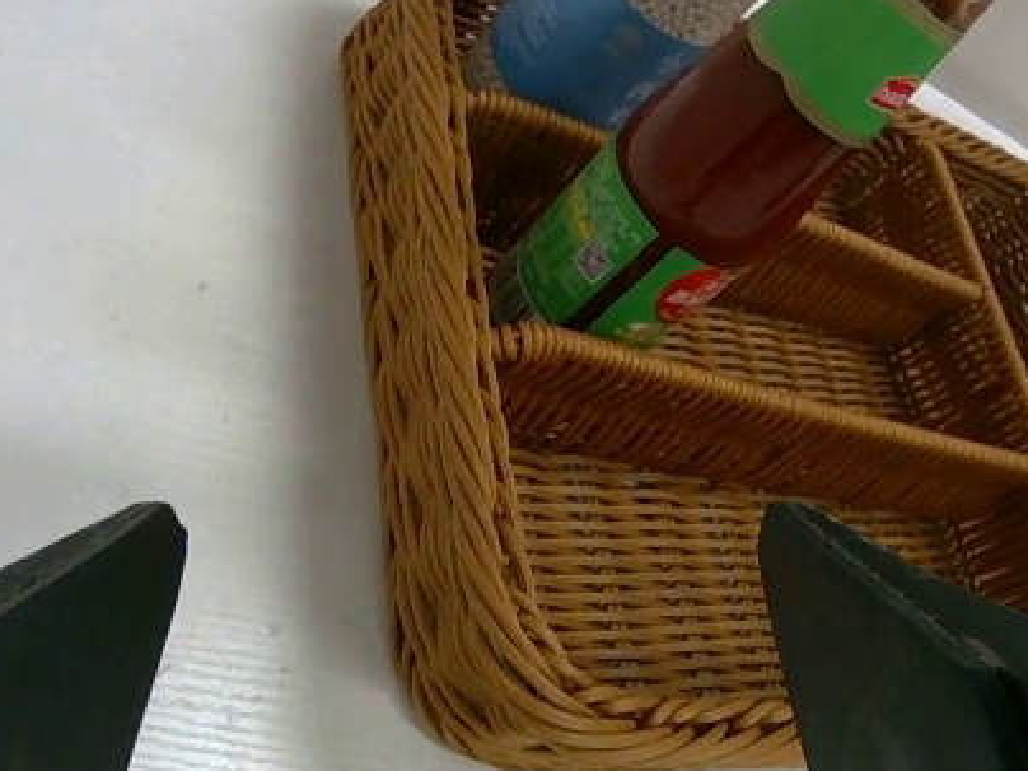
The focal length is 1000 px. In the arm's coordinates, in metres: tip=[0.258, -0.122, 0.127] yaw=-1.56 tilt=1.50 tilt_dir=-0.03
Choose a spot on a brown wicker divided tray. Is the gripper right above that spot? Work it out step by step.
Brown wicker divided tray: at (576, 479)
Going straight down, the gripper lands at: (210, 728)
Gap right in the picture: about 0.097 m
Gap up in the picture: about 0.091 m
Picture right, in the arm's axes = (cos(yaw), sin(yaw)) = (cos(-1.56), sin(-1.56)) = (0.011, -1.000)
Picture up, in the arm's axes = (-sin(yaw), cos(yaw)) = (1.000, 0.011)
Move = gap right * picture right + gap up * picture up = 0.097 * (0.011, -1.000) + 0.091 * (1.000, 0.011) = (0.092, -0.096) m
Goal = tip + move = (0.258, -0.122) + (0.092, -0.096) = (0.350, -0.218) m
Length of the move = sqrt(0.092^2 + (-0.096)^2) = 0.133 m
Lined up (within 0.02 m)? 0.133 >= 0.02, so no
